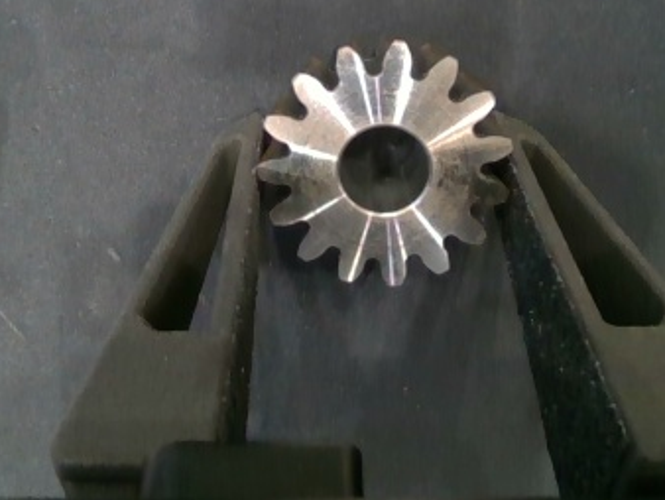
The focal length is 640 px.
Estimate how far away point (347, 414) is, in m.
0.149
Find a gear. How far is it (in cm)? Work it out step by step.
Location: (378, 170)
Edge pixels: (343, 279), (412, 57)
Apparent size = √((412 − 343)² + (279 − 57)²) = 232 px
Real size ≈ 4.1 cm
Distance from the camera = focal length × real size ÷ apparent size = 640 × 4.1 ÷ 232 = 11.3 cm
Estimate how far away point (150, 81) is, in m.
0.130
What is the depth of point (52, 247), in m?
0.142
